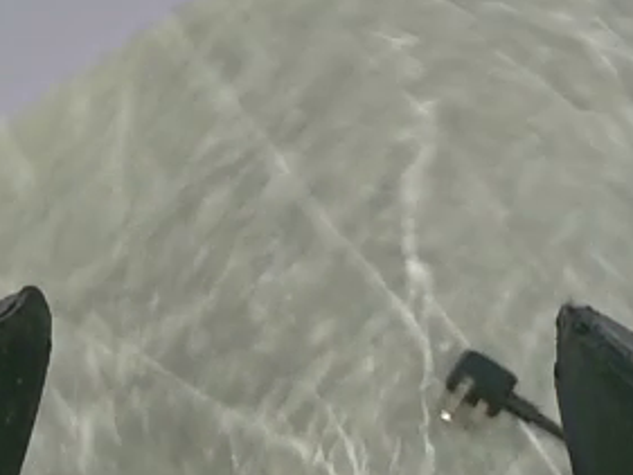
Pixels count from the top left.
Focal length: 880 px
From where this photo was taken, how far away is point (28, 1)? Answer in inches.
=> 21.3
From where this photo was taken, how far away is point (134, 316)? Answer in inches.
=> 20.4
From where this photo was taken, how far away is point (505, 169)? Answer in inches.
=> 24.4
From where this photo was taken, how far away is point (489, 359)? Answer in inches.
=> 19.4
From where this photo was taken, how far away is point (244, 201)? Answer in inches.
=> 22.6
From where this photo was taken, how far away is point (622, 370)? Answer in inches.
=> 4.5
